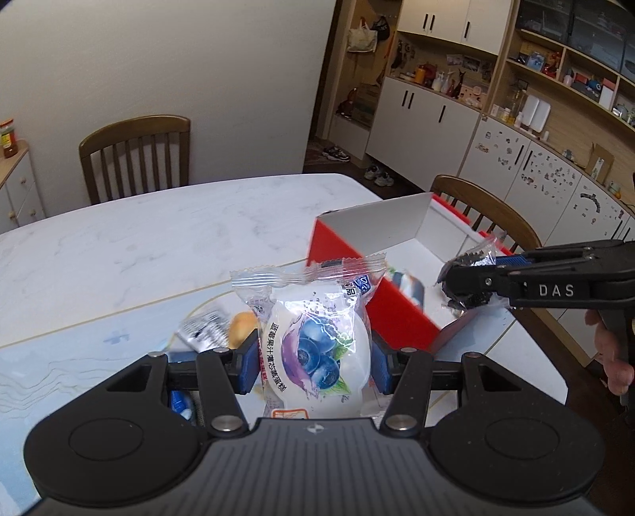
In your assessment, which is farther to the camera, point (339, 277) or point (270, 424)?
point (339, 277)

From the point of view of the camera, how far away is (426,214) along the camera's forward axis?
0.540 metres

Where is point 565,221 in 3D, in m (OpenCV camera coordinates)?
(1.538, -0.264, 1.320)

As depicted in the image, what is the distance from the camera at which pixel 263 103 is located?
1.136 metres

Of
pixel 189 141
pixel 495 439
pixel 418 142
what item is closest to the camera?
pixel 495 439

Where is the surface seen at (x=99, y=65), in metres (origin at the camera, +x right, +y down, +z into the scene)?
(-0.754, -0.695, 0.649)

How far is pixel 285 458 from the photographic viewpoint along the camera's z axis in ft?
0.160

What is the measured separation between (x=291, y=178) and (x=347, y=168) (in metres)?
2.214

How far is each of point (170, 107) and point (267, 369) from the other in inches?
45.87

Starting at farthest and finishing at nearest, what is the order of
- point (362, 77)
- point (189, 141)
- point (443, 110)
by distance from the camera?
point (362, 77), point (443, 110), point (189, 141)

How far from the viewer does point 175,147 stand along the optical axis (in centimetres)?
102.2

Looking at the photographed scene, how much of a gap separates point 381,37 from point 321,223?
3.050 meters

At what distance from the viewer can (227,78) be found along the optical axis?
97.7 cm

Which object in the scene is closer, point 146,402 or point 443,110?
point 146,402

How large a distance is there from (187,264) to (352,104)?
280.1 cm

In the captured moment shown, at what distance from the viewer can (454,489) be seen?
0.037m

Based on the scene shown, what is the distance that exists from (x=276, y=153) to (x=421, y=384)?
1.402m

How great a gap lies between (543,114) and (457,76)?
833 mm

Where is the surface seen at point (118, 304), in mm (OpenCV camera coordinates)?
(-263, 54, 334)

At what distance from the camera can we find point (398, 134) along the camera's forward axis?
2.281 metres

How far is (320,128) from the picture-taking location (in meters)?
3.070

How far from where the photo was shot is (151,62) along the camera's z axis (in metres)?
0.763

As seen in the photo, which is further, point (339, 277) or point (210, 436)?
point (339, 277)
